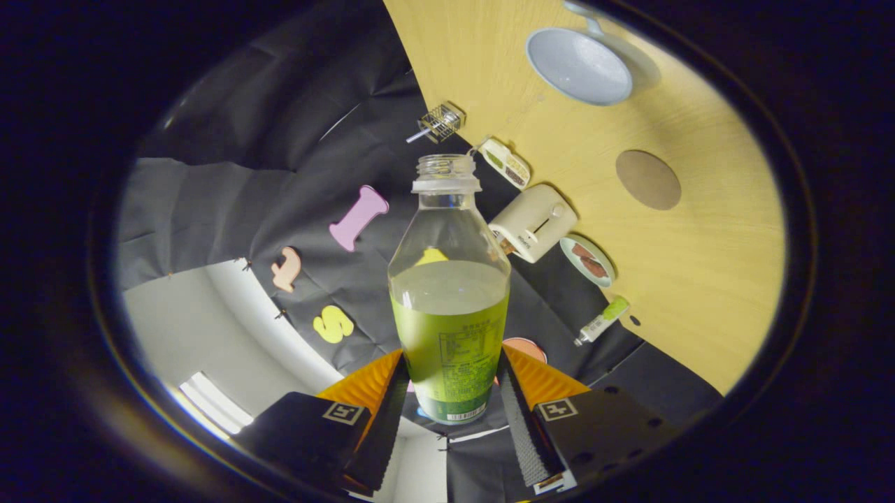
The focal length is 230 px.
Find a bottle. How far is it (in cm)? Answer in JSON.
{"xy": [449, 266], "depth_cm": 9.5}
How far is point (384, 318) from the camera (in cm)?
91.4
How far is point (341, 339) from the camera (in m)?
0.96
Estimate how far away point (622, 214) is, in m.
0.37
